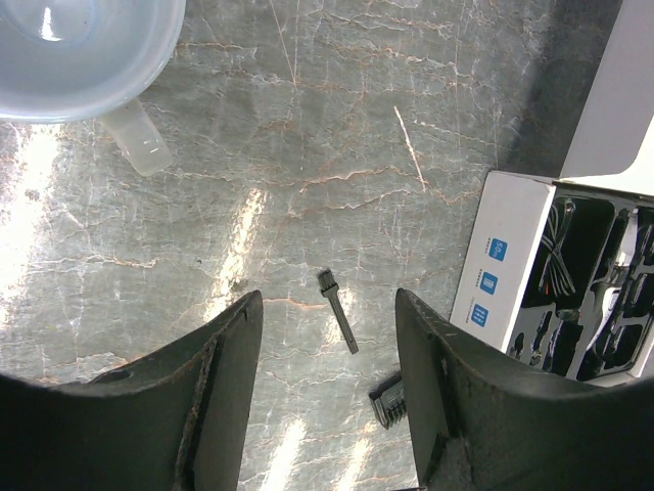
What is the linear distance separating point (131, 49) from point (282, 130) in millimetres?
124

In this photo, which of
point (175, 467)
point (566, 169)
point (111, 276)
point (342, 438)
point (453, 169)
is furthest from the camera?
point (342, 438)

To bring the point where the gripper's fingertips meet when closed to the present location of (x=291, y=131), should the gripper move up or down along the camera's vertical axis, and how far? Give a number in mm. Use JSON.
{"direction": "up", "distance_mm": 90}

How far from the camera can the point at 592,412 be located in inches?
1.64

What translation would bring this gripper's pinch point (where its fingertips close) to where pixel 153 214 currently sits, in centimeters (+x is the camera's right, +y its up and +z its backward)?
(-9.9, 3.7, -7.5)

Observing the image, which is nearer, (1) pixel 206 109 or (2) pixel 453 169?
(1) pixel 206 109

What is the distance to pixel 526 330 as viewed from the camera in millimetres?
339

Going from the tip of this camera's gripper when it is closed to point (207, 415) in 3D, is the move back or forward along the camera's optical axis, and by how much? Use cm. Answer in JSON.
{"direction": "back", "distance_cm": 6.7}

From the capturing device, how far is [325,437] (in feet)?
1.124

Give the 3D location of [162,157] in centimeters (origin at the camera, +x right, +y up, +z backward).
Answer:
(-9.2, 4.9, -21.6)

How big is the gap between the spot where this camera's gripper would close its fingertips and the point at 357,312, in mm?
171

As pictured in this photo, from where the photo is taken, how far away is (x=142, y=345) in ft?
0.802

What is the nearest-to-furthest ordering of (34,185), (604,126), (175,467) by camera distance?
(175,467) < (34,185) < (604,126)

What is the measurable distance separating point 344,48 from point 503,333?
240 millimetres

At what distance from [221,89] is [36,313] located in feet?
0.515

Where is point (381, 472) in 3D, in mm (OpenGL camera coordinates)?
(49, -222, -393)

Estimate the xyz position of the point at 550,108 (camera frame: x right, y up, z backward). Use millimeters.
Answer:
(189, 120, -345)

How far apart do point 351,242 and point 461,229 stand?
0.354 ft

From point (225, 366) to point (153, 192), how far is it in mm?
157

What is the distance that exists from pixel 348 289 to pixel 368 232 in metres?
0.046

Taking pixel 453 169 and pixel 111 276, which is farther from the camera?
pixel 453 169

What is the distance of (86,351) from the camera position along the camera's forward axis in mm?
230

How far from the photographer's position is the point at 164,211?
227mm

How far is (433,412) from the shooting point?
92 mm

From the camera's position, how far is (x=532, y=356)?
35.8 cm

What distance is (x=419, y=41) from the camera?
0.877 ft

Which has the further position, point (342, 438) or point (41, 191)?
point (342, 438)
